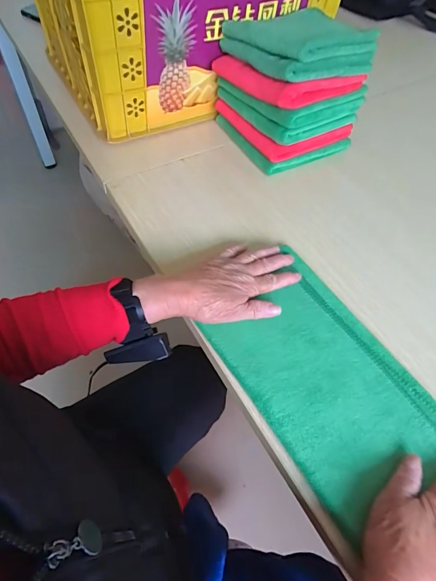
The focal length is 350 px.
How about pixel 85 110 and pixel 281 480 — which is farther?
pixel 281 480

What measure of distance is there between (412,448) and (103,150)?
0.61 metres

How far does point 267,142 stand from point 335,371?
0.37 meters

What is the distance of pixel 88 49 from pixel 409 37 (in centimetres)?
96.3

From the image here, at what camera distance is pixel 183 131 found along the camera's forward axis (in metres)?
0.64

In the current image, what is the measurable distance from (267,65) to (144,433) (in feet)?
1.73

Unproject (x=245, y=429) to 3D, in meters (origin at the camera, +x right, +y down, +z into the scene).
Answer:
(0.075, 0.412, 1.036)

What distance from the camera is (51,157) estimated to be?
1811mm

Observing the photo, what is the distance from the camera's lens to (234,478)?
40.08 inches

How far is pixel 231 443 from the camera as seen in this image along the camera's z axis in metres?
1.03

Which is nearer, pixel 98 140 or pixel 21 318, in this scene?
pixel 21 318

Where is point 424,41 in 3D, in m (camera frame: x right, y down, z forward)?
(0.563, -0.683, 1.042)

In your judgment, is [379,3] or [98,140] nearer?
[98,140]

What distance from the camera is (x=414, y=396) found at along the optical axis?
1.262 ft

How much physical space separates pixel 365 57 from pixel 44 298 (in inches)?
21.71

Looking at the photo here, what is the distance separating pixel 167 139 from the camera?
0.62 metres

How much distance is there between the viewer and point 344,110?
1.923 ft

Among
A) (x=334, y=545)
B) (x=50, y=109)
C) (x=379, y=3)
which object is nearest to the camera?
(x=334, y=545)

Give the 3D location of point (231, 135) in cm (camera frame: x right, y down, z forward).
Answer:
(2.0, -27.0, 63.3)

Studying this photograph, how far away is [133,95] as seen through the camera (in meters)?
0.56

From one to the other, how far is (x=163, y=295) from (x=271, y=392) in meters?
0.15

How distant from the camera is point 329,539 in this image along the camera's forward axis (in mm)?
315

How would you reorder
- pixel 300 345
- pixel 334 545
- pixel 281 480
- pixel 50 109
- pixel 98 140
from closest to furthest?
pixel 334 545 → pixel 300 345 → pixel 98 140 → pixel 281 480 → pixel 50 109
